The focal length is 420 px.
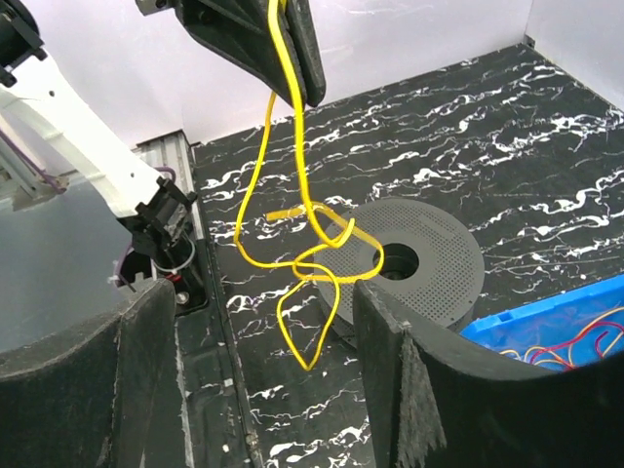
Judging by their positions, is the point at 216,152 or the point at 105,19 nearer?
the point at 105,19

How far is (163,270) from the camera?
2.003 feet

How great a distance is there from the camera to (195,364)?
53.5cm

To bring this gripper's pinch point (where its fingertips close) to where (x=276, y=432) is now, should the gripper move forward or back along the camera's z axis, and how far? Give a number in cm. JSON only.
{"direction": "forward", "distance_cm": 32.4}

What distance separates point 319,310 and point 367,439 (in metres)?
0.167

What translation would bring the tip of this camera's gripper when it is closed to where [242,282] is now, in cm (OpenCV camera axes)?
(-8.3, 5.0, 45.5)

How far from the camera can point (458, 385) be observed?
0.063 meters

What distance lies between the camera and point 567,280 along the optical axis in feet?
1.800

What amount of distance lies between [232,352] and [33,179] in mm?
539

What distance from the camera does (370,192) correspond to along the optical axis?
68.1cm

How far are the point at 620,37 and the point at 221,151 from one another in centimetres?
69.6

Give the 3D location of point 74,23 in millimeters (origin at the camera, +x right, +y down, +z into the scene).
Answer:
(-371, -328, 633)

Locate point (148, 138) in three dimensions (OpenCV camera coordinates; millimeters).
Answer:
(-330, -191, 831)

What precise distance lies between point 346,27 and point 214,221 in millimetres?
434

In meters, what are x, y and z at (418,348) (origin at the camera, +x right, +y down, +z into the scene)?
(0.021, 0.022, 0.083)

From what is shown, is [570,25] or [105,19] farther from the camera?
[570,25]

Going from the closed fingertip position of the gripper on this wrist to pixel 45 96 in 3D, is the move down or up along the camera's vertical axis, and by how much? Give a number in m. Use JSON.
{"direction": "up", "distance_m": 0.164}

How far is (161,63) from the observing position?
0.725 metres

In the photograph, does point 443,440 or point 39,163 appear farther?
point 39,163

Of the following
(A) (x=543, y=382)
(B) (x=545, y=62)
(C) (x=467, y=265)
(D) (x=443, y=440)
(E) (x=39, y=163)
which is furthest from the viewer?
(B) (x=545, y=62)

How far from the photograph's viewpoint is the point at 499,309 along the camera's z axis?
1.756 ft

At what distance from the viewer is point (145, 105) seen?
2.540 ft

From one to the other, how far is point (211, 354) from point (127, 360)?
1.547ft

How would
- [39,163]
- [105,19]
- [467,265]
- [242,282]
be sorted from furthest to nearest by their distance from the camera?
[39,163]
[105,19]
[242,282]
[467,265]

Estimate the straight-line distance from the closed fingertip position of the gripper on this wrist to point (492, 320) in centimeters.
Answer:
32.8

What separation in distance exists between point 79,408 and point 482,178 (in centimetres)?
68.1

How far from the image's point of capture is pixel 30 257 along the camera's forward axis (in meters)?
0.686
